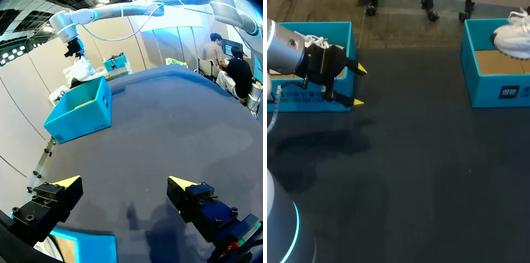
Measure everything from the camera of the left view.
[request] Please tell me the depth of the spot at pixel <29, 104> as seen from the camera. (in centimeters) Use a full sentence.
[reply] The spot at pixel <29, 104> appears at a camera distance of 146.3 centimeters.
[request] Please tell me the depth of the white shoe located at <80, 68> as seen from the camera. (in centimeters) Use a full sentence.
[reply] The white shoe located at <80, 68> appears at a camera distance of 41.4 centimeters.
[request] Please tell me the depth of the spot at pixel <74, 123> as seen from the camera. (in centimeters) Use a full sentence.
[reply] The spot at pixel <74, 123> appears at a camera distance of 45.2 centimeters.
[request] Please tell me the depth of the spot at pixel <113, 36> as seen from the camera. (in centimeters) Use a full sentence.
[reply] The spot at pixel <113, 36> appears at a camera distance of 167.2 centimeters.
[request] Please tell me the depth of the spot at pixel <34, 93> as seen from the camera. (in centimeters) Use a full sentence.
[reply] The spot at pixel <34, 93> appears at a camera distance of 156.4 centimeters.
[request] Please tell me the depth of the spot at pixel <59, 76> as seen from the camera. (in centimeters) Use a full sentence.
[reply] The spot at pixel <59, 76> appears at a camera distance of 198.2 centimeters.
